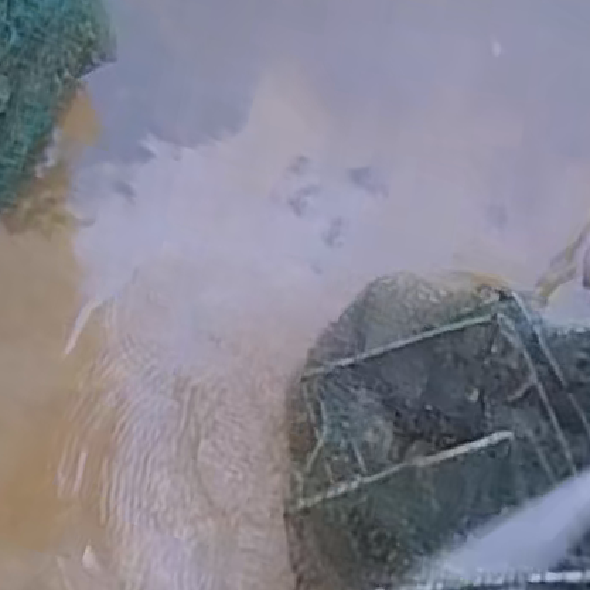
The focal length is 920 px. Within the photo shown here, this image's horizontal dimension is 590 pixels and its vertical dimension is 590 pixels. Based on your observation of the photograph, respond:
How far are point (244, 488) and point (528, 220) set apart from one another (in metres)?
0.386

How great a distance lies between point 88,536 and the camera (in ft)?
2.854

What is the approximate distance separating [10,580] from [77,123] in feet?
1.415

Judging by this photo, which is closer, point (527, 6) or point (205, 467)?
point (205, 467)

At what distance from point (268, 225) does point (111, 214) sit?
154 millimetres

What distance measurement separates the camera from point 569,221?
3.124 feet

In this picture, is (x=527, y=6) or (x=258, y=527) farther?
(x=527, y=6)

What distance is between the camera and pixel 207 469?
881 millimetres

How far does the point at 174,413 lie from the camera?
2.908ft

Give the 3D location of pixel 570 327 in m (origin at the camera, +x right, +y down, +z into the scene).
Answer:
(0.258, 0.028, 0.893)

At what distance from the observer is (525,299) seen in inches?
36.25

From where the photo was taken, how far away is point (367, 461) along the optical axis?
859 mm

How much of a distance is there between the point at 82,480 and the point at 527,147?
0.549 metres

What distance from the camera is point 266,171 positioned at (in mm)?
906

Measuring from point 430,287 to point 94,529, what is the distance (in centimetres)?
38.4

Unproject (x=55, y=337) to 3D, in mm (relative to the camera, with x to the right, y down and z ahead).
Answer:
(-229, 40, 884)

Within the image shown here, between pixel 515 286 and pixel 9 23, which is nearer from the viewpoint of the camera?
pixel 9 23

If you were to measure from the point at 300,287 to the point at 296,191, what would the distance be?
3.72 inches

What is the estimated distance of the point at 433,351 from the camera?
0.877 metres

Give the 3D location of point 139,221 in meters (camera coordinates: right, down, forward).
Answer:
(-0.152, -0.072, 0.894)

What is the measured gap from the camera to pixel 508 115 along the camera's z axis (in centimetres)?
96.0
